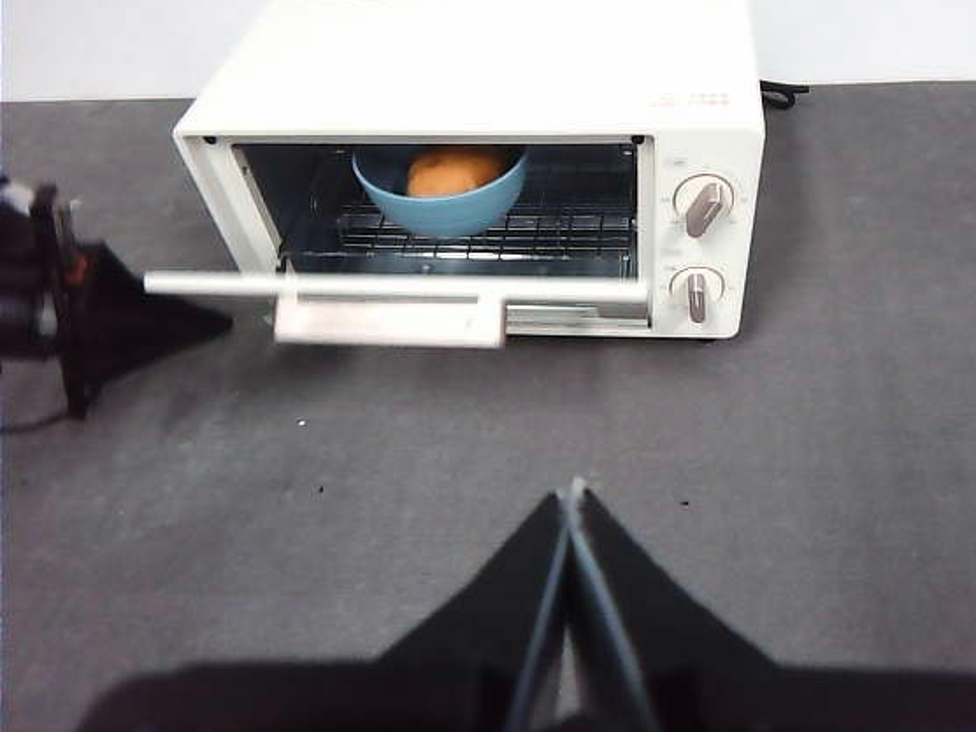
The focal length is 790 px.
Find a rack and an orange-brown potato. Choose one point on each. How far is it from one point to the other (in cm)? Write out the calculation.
Rack: at (529, 229), depth ≈ 59.7 cm
Orange-brown potato: at (453, 169), depth ≈ 52.1 cm
Offset across the image ≈ 5.3 cm
Depth offset = 59.7 - 52.1 = 7.6 cm
Distance = √(offset across the image² + depth offset²) = √(5.3² + 7.6²) = 9.3 cm
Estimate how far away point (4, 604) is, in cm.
49.4
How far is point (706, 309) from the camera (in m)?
0.562
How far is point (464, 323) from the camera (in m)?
0.564
